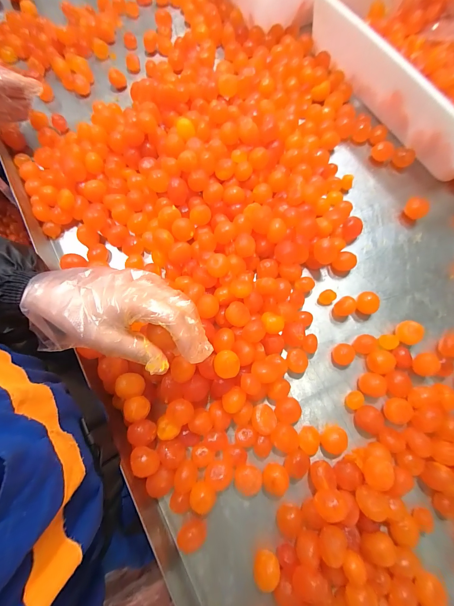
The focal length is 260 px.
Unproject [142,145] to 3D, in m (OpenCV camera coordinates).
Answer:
(-0.135, -0.252, 0.420)

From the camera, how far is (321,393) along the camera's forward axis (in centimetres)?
34.8

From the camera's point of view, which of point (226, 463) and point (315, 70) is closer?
point (226, 463)

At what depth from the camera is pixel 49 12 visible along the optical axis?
60.3cm

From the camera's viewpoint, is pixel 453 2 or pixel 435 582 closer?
pixel 435 582

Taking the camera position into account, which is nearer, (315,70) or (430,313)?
(430,313)

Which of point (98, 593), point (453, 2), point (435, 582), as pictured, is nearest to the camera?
point (98, 593)

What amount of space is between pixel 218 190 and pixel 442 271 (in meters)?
0.360

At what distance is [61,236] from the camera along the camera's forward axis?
1.360 ft

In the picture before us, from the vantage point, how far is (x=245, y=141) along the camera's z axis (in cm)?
42.7

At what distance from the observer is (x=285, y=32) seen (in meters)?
0.492

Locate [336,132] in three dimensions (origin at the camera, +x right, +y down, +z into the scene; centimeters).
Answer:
(18.2, -28.3, 43.5)

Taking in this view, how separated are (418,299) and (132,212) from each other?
1.455ft

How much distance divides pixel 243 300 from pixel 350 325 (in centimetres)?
16.1

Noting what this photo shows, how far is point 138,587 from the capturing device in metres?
0.459

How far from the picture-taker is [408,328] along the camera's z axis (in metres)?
0.349

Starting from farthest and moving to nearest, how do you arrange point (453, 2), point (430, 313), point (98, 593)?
point (453, 2) → point (430, 313) → point (98, 593)

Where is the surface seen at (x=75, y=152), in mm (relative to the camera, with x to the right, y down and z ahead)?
(-231, -230, 398)

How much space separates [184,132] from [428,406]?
50.5 centimetres

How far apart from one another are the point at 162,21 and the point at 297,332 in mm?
671

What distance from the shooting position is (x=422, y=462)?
1.017 ft

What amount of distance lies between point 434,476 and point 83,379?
0.422 m

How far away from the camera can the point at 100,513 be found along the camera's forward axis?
0.234 m
